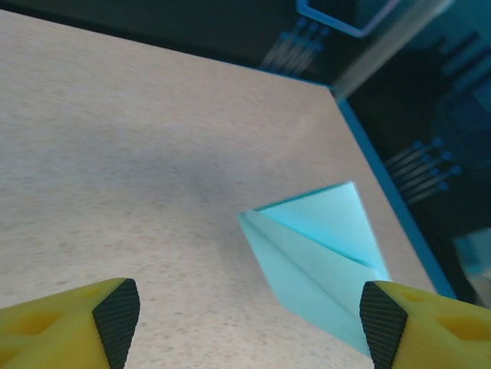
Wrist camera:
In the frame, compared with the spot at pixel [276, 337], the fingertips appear higher.
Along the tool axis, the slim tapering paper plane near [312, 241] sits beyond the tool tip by 0.10 m.
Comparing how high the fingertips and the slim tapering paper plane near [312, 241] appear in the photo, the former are lower.
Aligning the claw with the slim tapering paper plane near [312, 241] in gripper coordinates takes 0.04 m to the right and 0.06 m down.
